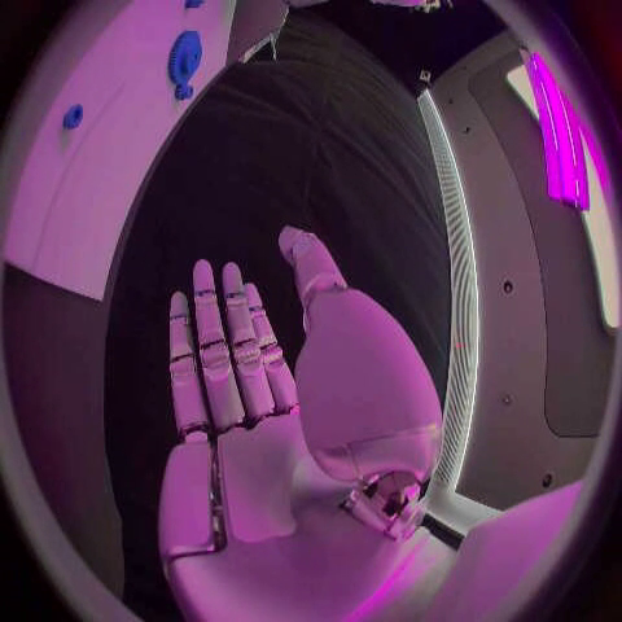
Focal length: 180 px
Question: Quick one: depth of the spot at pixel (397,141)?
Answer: 107.9 cm.

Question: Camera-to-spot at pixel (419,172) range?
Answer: 115.0 cm.

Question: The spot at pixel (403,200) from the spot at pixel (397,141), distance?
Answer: 50.0 cm.

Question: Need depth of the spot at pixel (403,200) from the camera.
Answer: 103.3 cm.

